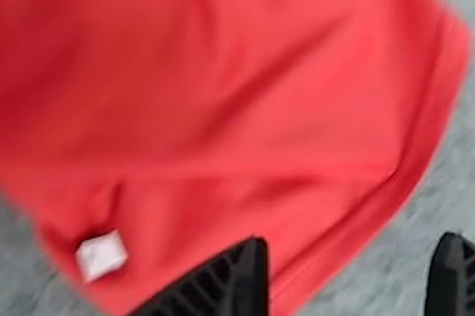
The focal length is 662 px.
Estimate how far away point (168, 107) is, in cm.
29.8
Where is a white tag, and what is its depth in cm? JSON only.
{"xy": [98, 255], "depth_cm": 27.0}
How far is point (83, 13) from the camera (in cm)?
30.2
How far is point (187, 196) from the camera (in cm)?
28.8
